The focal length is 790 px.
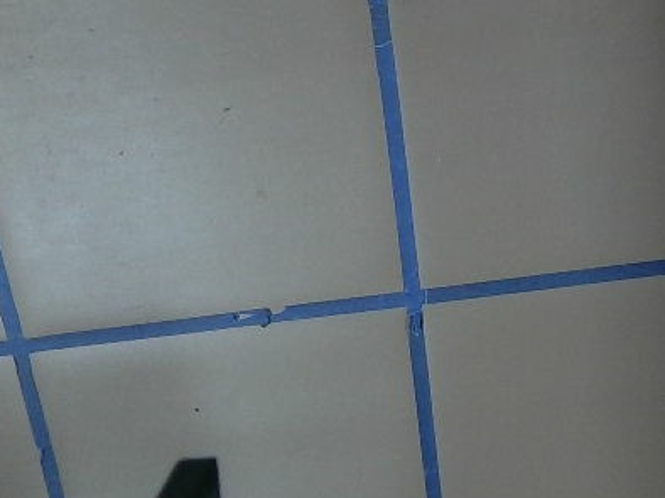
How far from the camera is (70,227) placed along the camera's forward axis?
0.484 meters

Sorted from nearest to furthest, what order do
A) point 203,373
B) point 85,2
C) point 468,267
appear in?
1. point 85,2
2. point 468,267
3. point 203,373

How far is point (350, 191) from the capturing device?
1.536 ft

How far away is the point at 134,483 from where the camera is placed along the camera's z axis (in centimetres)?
54.1

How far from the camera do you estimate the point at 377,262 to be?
0.482 m

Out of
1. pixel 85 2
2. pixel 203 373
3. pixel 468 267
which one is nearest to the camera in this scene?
pixel 85 2

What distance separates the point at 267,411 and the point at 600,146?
26.7cm

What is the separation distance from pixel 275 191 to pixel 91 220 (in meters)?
0.111

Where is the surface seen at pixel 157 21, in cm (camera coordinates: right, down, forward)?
(-9.8, -12.8, 44.1)

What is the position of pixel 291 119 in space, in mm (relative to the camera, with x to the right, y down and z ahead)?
(-24, -76, 455)

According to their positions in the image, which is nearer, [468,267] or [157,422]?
[468,267]

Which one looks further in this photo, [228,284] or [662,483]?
[662,483]

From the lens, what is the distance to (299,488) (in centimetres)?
53.7

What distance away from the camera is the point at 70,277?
1.623ft

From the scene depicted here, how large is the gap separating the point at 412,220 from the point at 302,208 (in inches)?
2.61

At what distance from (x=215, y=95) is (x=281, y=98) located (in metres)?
0.038

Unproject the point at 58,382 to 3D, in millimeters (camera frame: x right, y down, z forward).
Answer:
(-172, 83, 519)

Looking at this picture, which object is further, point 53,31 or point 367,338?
point 367,338

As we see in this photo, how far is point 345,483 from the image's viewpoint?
21.03 inches

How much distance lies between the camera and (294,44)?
441mm

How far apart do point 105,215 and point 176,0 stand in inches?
5.29

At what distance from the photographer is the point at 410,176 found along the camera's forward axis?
1.520ft

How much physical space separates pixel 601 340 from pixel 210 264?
9.82 inches
